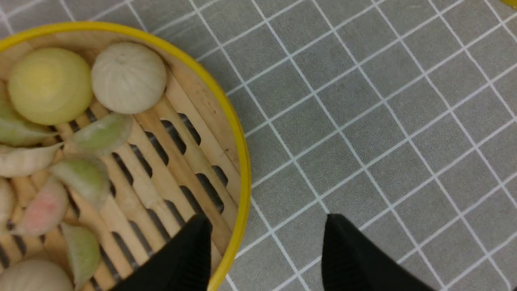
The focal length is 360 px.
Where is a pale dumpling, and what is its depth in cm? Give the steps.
Location: (100, 135)
Opposite edges: (77, 151), (132, 120)
Size in pixels = sqrt((132 - 77)^2 + (151 - 120)^2) = 63 px
Physical size: about 4.3 cm
Depth = focal length * physical size / size in pixels = 360 * 4.3 / 63 = 24.6 cm
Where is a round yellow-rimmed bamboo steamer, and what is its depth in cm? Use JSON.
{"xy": [209, 117], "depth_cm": 26.8}
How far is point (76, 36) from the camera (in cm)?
25.4
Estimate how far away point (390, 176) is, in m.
0.299
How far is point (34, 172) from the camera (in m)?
0.252
